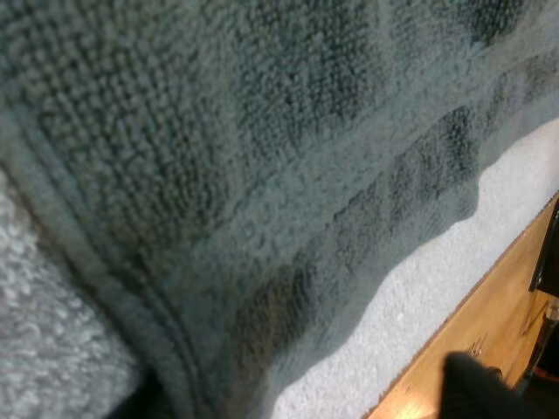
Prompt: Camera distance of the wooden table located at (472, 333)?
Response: 13.3 inches, roughly.

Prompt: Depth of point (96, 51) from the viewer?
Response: Looks like 2.5 inches.

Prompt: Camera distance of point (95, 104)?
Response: Point (95, 104) sits about 2.6 inches away.

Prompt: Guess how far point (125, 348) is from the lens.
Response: Roughly 3.5 inches from the viewpoint.

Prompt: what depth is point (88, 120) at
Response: 2.6 inches from the camera.

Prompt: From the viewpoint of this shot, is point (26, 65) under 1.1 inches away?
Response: No.

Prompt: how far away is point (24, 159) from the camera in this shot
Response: It's roughly 2.5 inches from the lens.

